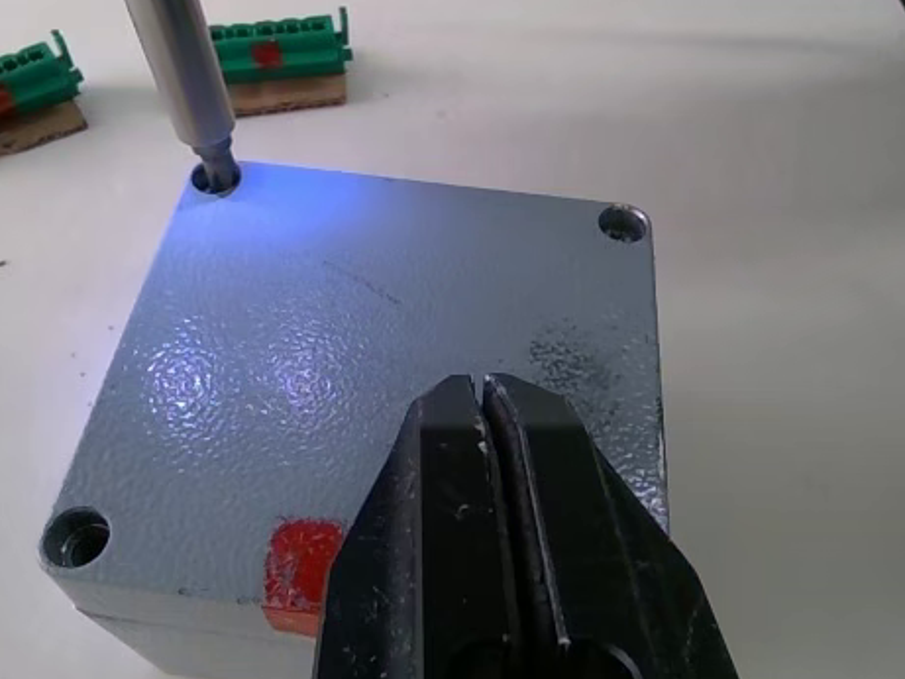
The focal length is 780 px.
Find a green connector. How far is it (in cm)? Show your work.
Pixel: (289, 48)
Opposite edges: (278, 21), (286, 77)
Span in pixels = √((286 − 278)² + (77 − 21)²) = 57 px
Actual span ≈ 1.6 cm
Distance = focal length × actual span / span in pixels = 780 × 1.6 / 57 = 21.9 cm
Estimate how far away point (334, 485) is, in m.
0.101
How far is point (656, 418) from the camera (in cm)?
10.2
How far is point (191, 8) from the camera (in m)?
0.104
